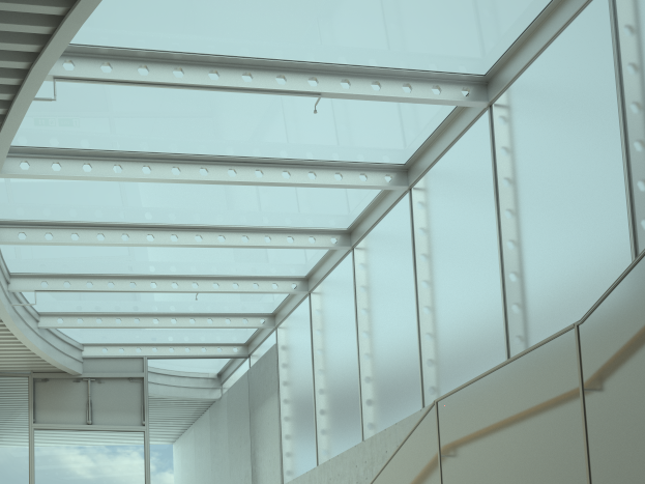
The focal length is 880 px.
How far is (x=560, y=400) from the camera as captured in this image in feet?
15.2

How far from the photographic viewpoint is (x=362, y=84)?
28.5 feet

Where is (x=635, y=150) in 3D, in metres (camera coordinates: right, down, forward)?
(2.23, -0.59, 6.99)

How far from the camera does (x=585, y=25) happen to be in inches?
309

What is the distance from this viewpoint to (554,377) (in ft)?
15.5

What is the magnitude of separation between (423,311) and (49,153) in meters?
4.17

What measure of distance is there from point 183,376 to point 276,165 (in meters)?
6.87

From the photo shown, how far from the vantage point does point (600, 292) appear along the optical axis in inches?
278

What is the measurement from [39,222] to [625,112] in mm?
6528

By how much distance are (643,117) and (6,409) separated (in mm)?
11301

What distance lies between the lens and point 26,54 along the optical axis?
23.0ft

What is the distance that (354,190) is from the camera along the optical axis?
433 inches

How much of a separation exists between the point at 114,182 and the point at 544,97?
4.48 m

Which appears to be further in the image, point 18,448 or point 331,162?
point 18,448

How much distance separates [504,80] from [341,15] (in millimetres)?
1802

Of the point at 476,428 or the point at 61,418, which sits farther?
the point at 61,418

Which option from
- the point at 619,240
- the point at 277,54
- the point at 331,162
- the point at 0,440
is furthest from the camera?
the point at 0,440

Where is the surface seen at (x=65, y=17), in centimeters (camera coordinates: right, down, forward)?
(-174, -144, 655)

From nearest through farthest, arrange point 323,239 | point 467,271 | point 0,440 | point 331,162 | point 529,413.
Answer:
point 529,413 → point 467,271 → point 331,162 → point 323,239 → point 0,440

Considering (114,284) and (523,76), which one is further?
(114,284)

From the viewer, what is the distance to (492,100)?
9.05 metres

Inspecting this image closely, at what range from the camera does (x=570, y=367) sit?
4.60 metres

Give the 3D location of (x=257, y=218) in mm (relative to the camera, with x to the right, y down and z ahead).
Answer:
(-803, -269, 11367)
